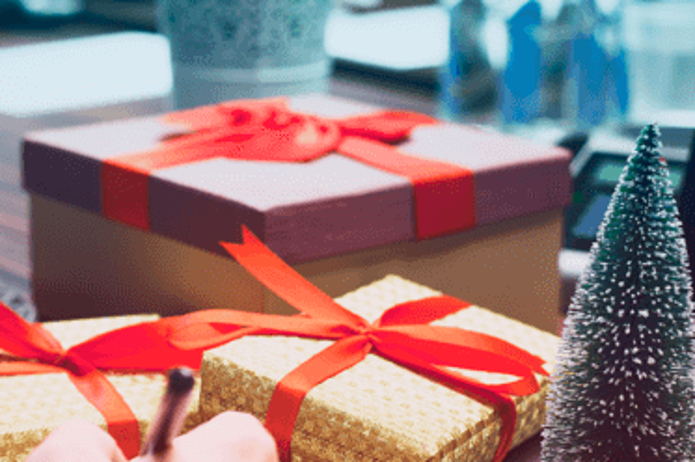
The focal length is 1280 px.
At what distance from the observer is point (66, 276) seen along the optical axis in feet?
2.84

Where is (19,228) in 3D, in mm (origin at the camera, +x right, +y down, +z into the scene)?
(-278, -2, 1085)

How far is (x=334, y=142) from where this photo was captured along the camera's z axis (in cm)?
84

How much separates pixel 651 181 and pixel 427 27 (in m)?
1.51

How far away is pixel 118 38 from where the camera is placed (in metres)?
2.08

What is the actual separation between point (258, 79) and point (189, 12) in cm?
9

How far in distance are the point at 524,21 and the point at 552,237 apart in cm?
65

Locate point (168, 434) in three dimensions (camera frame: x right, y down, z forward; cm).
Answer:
(-6, 7, 41)

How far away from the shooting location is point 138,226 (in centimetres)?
80

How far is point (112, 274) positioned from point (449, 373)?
288 millimetres

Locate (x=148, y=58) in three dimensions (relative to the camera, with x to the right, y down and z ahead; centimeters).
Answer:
(-29, -25, 189)

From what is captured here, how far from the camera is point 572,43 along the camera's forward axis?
1.48 m

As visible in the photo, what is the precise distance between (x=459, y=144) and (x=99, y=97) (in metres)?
0.85

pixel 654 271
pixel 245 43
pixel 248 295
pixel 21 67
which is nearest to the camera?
pixel 654 271

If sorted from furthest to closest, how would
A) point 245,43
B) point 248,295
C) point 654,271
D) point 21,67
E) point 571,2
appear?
point 21,67, point 571,2, point 245,43, point 248,295, point 654,271

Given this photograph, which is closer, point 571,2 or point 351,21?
point 571,2

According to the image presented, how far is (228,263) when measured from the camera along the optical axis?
746mm

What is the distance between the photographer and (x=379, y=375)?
0.63 meters

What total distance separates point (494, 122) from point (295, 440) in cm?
93

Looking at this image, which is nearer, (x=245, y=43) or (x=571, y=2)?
(x=245, y=43)

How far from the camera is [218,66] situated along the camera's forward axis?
3.68 ft

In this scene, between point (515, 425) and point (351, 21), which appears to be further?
point (351, 21)

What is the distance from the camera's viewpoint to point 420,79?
167 cm
